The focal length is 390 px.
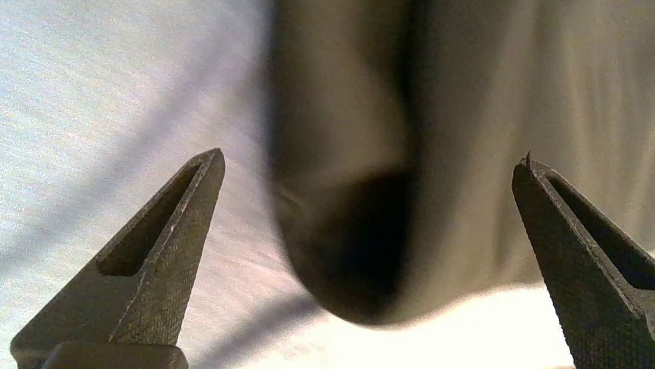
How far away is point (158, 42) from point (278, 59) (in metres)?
0.044

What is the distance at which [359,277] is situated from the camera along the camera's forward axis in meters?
0.195

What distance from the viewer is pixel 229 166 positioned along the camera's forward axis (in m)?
0.163

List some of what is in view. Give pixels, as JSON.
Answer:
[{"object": "hoodie", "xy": [410, 139]}]

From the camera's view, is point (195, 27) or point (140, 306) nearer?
point (140, 306)

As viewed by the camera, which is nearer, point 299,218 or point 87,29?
point 87,29

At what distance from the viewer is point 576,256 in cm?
8.4

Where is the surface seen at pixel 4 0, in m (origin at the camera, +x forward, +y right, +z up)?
(0.109, -0.090, 0.051)

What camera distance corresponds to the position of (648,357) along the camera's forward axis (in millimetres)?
64

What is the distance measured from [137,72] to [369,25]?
9.1 cm

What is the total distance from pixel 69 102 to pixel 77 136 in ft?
0.035

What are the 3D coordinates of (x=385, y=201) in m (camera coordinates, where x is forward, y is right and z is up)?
(0.192, 0.029, -0.008)

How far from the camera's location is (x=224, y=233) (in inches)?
6.70

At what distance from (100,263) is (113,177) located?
6.8 centimetres

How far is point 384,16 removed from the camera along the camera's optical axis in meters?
0.162

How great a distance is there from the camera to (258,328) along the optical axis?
0.650 ft

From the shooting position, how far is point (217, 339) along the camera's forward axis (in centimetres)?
18.5

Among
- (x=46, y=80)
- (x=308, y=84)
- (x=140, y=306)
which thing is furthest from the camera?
(x=308, y=84)
